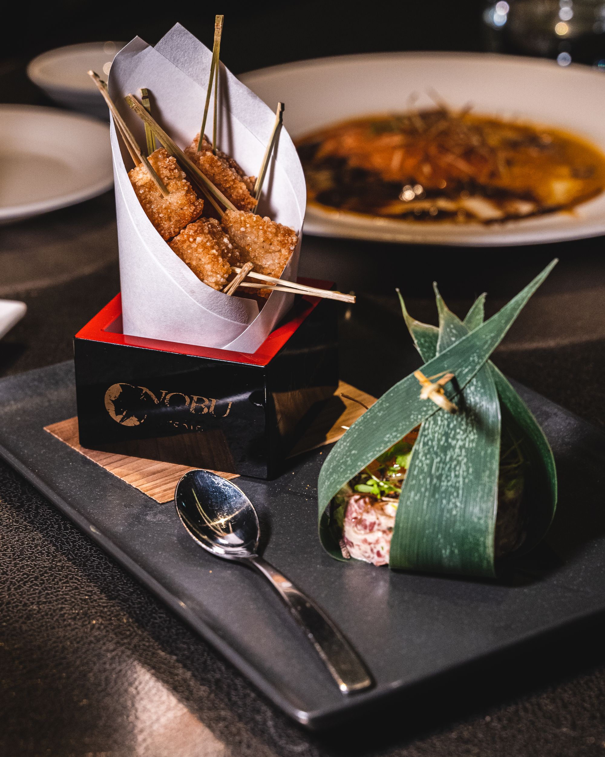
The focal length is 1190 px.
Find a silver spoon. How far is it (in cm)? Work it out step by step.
Pixel: (240, 544)
Edge pixels: (184, 476), (367, 686)
Apparent span = √((367 − 184)² + (686 − 476)²) = 279 px
True span ≈ 8.9 cm
Depth = focal length × true span / apparent span = 1190 × 8.9 / 279 = 38.0 cm
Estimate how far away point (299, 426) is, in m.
0.431
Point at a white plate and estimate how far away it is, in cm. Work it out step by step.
Pixel: (75, 75)
Edge pixels: (29, 76), (108, 73)
Apparent span = √((108 − 29)² + (76 − 73)²) = 79 px
True span ≈ 5.6 cm
Depth = focal length × true span / apparent span = 1190 × 5.6 / 79 = 84.4 cm
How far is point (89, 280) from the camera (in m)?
0.597
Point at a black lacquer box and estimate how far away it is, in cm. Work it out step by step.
Pixel: (206, 392)
Edge pixels: (79, 401), (337, 381)
Apparent span = √((337 − 79)² + (401 − 381)²) = 259 px
True span ≈ 9.0 cm
Depth = focal length × true span / apparent span = 1190 × 9.0 / 259 = 41.4 cm
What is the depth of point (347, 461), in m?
0.366
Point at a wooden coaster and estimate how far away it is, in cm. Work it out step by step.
Pixel: (171, 472)
Edge pixels: (53, 436), (374, 402)
Apparent span = √((374 − 53)² + (436 − 402)²) = 323 px
True span ≈ 11.8 cm
Depth = focal length × true span / apparent span = 1190 × 11.8 / 323 = 43.5 cm
